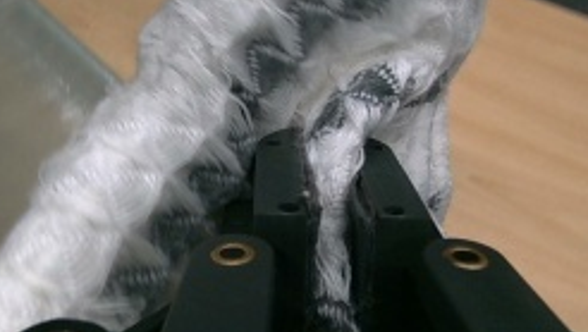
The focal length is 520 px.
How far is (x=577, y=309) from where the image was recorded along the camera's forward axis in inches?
10.07

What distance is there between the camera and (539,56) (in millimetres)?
345

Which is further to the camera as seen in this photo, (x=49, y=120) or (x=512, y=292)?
(x=49, y=120)

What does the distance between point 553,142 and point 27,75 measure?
0.996ft

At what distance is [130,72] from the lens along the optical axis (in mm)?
291

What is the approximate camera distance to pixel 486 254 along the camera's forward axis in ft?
0.240

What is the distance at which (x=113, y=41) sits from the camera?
0.302 meters

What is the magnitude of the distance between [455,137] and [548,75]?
0.299ft

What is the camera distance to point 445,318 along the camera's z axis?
64 millimetres

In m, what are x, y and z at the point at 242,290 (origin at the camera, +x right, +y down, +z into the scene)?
(-0.006, 0.015, 0.065)

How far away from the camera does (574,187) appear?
29.4 centimetres

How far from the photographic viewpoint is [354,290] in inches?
3.38

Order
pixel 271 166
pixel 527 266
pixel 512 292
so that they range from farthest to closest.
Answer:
pixel 527 266 → pixel 271 166 → pixel 512 292

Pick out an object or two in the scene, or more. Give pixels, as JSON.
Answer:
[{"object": "white-and-grey patterned cloth", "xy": [273, 75]}]

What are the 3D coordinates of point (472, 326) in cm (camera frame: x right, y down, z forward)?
(2.0, 1.8, 5.9)

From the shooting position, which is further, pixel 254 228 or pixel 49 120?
pixel 49 120

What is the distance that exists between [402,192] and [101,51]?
0.259 meters

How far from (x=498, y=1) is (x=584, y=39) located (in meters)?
0.063
